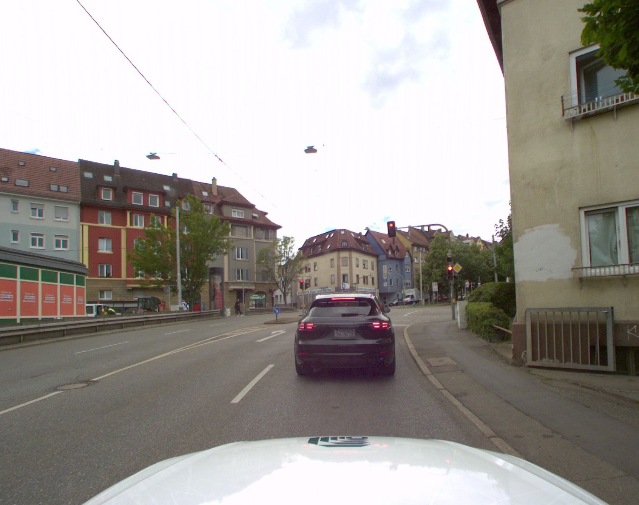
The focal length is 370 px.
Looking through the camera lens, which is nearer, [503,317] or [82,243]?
[503,317]

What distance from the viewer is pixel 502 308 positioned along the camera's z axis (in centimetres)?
997

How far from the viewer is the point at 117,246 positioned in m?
47.9

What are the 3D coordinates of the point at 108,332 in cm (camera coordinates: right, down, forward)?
(-1025, 391, 1793)

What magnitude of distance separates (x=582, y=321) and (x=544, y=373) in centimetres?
124

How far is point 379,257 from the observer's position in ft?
262

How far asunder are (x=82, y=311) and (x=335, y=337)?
1888cm

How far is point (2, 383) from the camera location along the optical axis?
23.4 feet

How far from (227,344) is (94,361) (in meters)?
3.87

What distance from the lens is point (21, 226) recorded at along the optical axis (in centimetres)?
4278

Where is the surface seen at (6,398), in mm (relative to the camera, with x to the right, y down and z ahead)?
(-5115, 2383, 5951)

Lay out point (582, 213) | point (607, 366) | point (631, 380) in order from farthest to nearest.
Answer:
point (582, 213), point (607, 366), point (631, 380)

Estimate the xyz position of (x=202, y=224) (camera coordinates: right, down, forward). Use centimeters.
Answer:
(-1029, -225, 3351)

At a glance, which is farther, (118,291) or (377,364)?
(118,291)

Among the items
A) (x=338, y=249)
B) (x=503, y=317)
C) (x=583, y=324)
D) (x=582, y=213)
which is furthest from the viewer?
(x=338, y=249)

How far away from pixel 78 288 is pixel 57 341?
20.0 ft

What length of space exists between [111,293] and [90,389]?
4576 centimetres

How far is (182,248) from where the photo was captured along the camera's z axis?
111 ft

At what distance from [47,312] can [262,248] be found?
38524 millimetres

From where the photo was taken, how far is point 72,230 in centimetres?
4532

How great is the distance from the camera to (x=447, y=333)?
1242 centimetres

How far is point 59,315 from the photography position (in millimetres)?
18182

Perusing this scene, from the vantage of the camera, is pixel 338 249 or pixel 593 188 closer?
pixel 593 188
